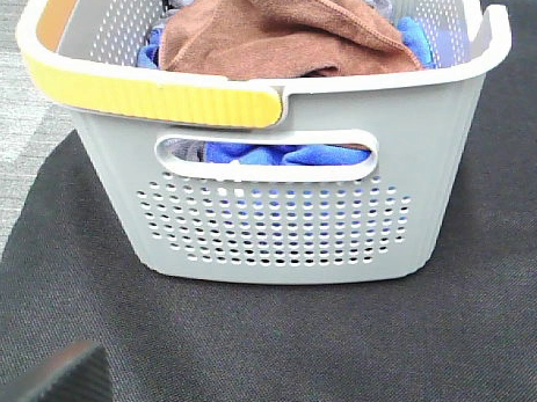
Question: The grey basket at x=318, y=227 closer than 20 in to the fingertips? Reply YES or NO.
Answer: YES.

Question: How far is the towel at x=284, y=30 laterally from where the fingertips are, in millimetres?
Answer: Left by 39 mm.

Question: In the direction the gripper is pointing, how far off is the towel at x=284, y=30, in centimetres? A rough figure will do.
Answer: 39 cm.

